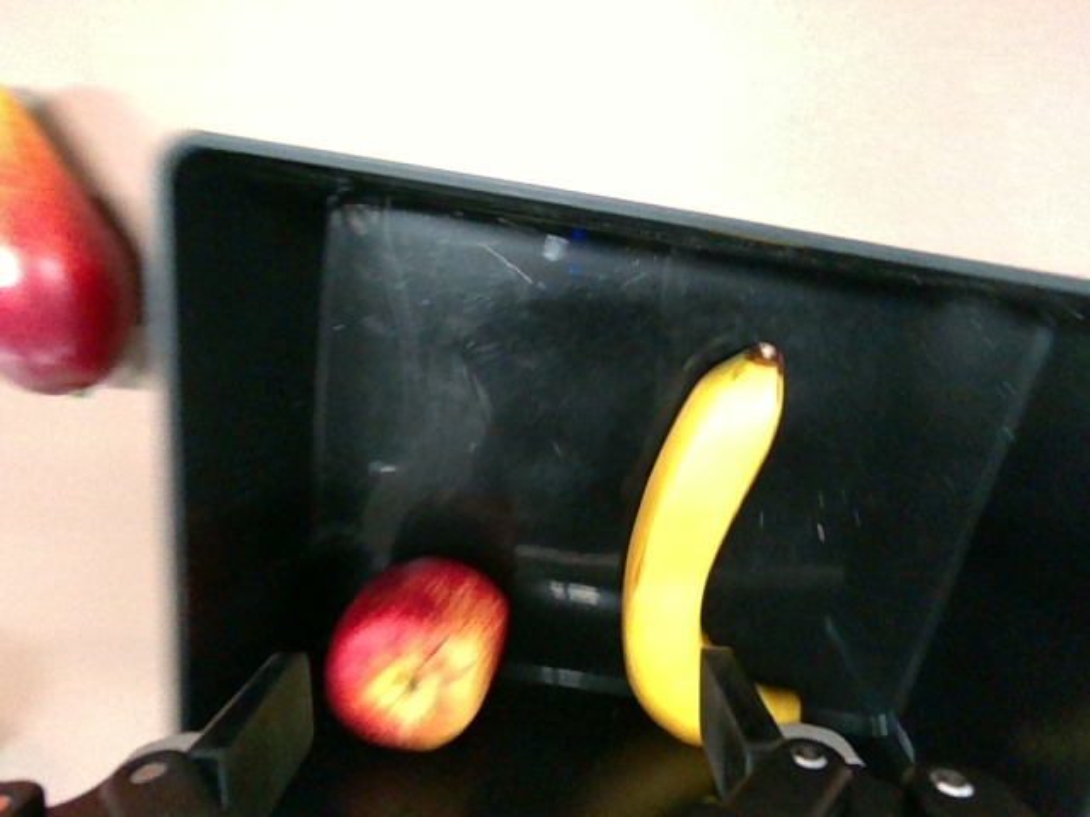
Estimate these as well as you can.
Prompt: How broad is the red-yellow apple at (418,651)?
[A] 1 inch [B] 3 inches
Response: [B]

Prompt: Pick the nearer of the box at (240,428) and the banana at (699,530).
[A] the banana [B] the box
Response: [B]

